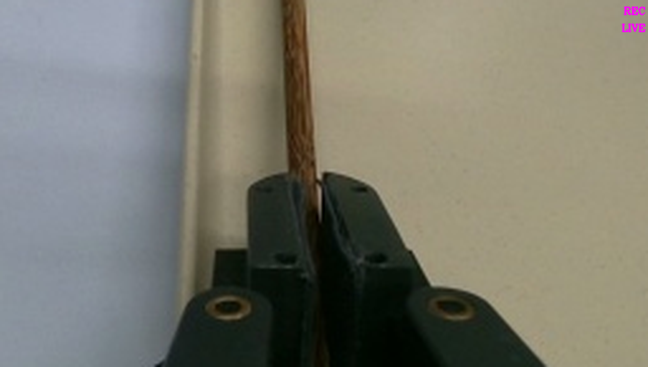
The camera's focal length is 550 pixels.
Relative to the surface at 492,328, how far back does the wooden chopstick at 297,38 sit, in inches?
The depth gap between the surface at 492,328 and the farther wooden chopstick at 297,38 is 3.2 inches.
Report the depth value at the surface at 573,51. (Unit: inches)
The surface at 573,51 appears at a camera distance of 7.6 inches.
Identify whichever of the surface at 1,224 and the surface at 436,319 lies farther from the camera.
Of the surface at 1,224 and the surface at 436,319, the camera is farther from the surface at 1,224.
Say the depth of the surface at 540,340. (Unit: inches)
In this image, the depth of the surface at 540,340 is roughly 5.1 inches.
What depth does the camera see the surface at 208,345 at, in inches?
From where the picture was taken, the surface at 208,345 is about 2.5 inches away.
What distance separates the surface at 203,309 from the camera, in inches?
In camera coordinates, the surface at 203,309 has a depth of 2.7 inches.
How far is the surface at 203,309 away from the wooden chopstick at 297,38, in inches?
Measured point to point, the surface at 203,309 and the wooden chopstick at 297,38 are 3.9 inches apart.
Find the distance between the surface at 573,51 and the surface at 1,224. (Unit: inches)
The surface at 573,51 and the surface at 1,224 are 7.1 inches apart.
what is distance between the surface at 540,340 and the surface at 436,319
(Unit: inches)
The vector from the surface at 540,340 to the surface at 436,319 has a length of 2.8 inches.
